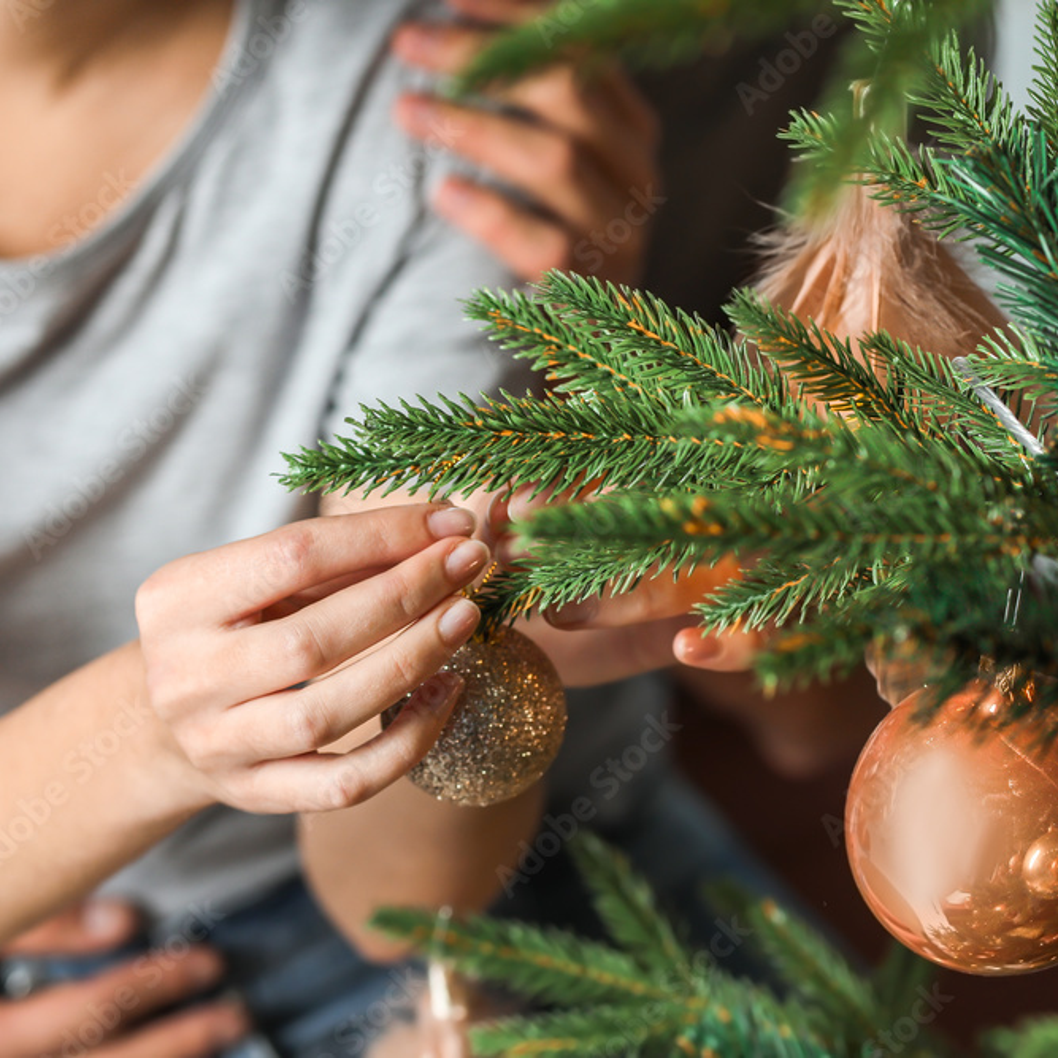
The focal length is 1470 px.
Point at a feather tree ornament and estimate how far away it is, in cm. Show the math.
Location: (876, 279)
Edge pixels: (768, 238), (1003, 324)
Span in pixels = √((1003 - 768)² + (324 - 238)²) = 250 px
Actual span ≈ 8.0 cm
Depth = focal length · actual span / span in pixels = 1470 · 8.0 / 250 = 47.0 cm
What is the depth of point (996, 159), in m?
0.392
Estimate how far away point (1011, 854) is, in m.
0.384
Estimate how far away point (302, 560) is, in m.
0.443
